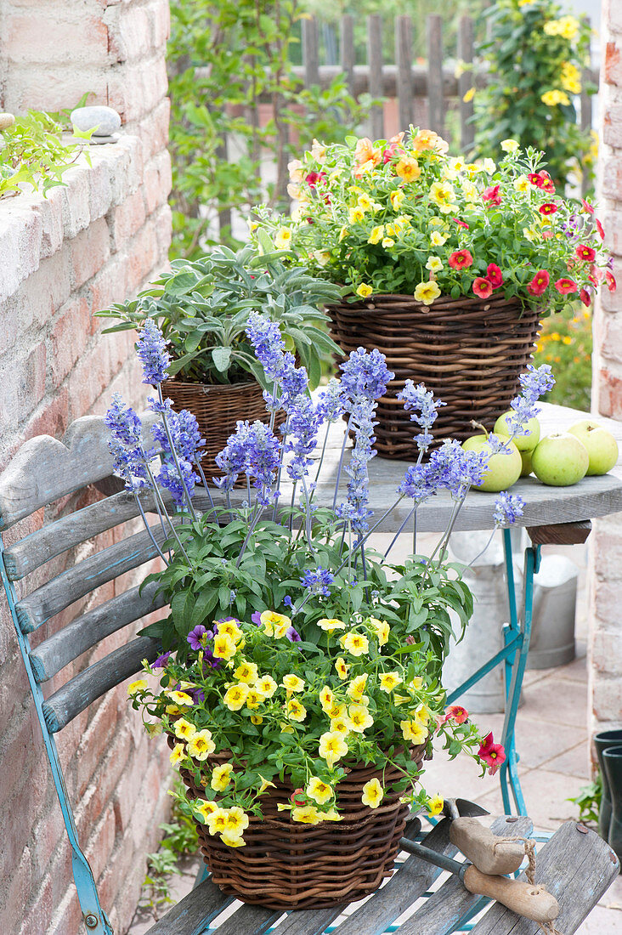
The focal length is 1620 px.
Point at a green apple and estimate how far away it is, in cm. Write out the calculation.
Location: (560, 460)
Edge pixels: (533, 469), (586, 450)
Span in the image = √((586 - 533)² + (469 - 450)²) = 56 px
Real span ≈ 7.1 cm
Distance = focal length · real span / span in the image = 1620 · 7.1 / 56 = 205.4 cm
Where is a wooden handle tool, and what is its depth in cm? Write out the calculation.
Location: (513, 895)
Edge pixels: (464, 875), (558, 913)
Span in the image = √((558 - 464)² + (913 - 875)²) = 101 px
Real span ≈ 11.1 cm
Distance = focal length · real span / span in the image = 1620 · 11.1 / 101 = 178.0 cm
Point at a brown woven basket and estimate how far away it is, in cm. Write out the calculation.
Location: (312, 847)
Edge pixels: (211, 871), (405, 821)
Span in the image = √((405 - 211)² + (871 - 821)²) = 200 px
Real span ≈ 22.0 cm
Distance = focal length · real span / span in the image = 1620 · 22.0 / 200 = 178.2 cm
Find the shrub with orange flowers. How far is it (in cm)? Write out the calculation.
Location: (439, 223)
Edge pixels: (257, 208), (605, 251)
Span in the image = √((605 - 257)² + (251 - 208)²) = 351 px
Real span ≈ 44.6 cm
Distance = focal length · real span / span in the image = 1620 · 44.6 / 351 = 205.8 cm
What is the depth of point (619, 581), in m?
2.71
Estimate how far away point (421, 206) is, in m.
2.04
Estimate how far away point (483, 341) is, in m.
2.04
